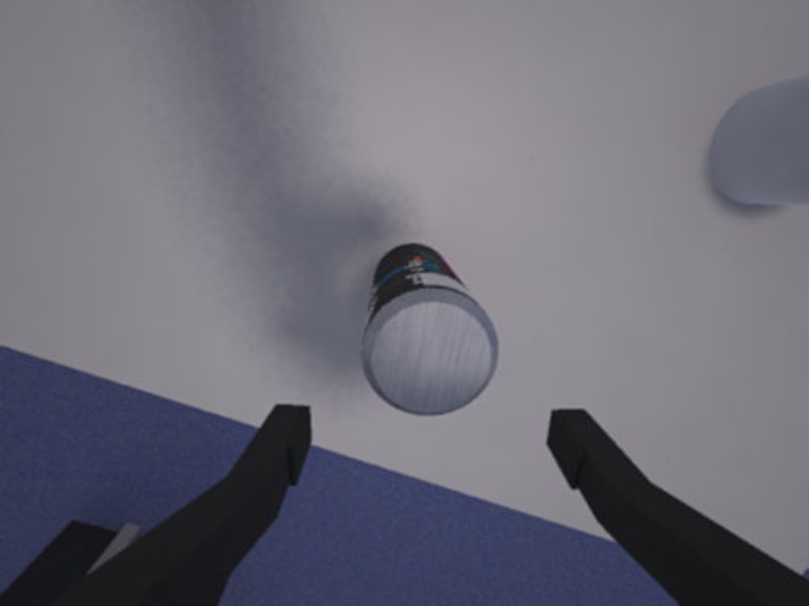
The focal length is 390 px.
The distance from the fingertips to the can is 3.5 centimeters.
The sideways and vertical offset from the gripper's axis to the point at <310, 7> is 6.1 centimeters left and 16.7 centimeters up.
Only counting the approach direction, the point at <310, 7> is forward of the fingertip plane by 16.7 centimeters.
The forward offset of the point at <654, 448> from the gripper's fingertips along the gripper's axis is 16.8 centimeters.
